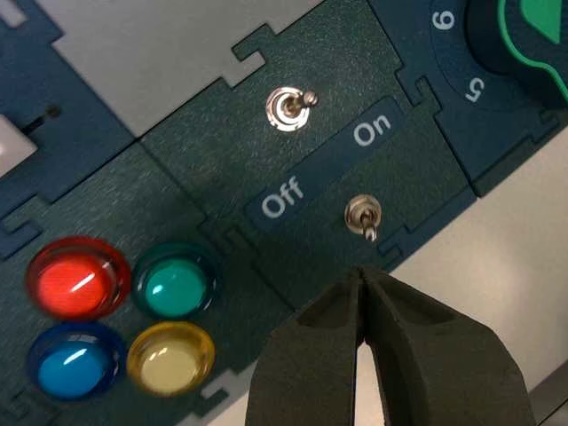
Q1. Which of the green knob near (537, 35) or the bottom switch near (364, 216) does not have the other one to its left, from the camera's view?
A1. the bottom switch

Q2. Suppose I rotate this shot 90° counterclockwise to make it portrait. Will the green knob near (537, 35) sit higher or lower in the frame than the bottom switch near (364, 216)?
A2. higher

